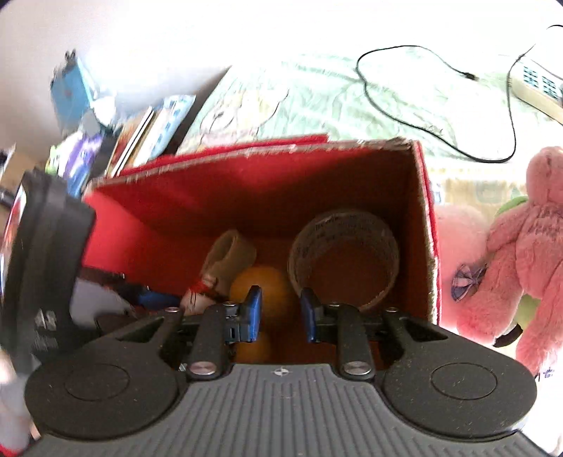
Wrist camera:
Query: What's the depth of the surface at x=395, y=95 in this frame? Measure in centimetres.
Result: 25.9 centimetres
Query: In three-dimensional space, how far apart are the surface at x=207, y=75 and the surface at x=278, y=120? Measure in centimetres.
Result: 27.7 centimetres
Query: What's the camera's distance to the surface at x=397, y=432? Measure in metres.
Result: 0.034 metres
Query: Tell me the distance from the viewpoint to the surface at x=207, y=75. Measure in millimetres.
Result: 450 millimetres
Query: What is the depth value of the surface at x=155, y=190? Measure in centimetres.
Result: 16.4 centimetres
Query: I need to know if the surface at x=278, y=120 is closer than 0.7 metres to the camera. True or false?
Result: true
